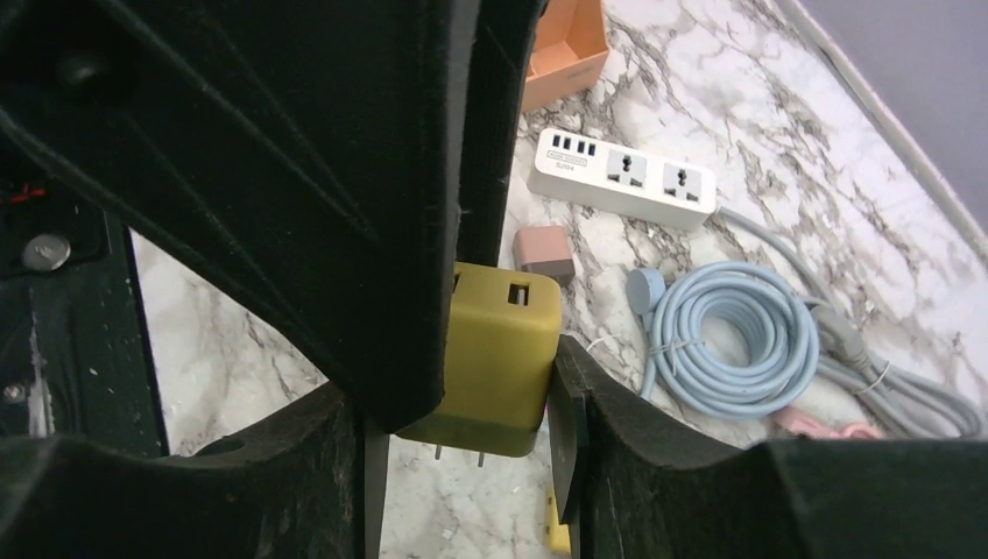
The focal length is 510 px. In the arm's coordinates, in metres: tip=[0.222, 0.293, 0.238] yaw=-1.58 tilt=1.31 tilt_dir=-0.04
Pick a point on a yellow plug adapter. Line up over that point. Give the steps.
Yellow plug adapter: pixel (506, 308)
Spot straight below the gripper: (474, 345)
Gap right in the picture ≈ 0.004 m
Gap up in the picture ≈ -0.001 m
Picture right, in the arm's axes = (cos(yaw), sin(yaw)) = (cos(-1.58), sin(-1.58)) = (-0.009, -1.000)
Picture up, in the arm's axes = (-sin(yaw), cos(yaw)) = (1.000, -0.009)
Move = gap right * picture right + gap up * picture up = 0.004 * (-0.009, -1.000) + (-0.001) * (1.000, -0.009) = (-0.001, -0.004) m
New position = tip + move = (0.222, 0.293) + (-0.001, -0.004) = (0.221, 0.289) m
Distance to move = sqrt((-0.001)^2 + (-0.004)^2) = 0.004 m
Already lined up (within 0.02 m)? 0.004 < 0.02, so yes
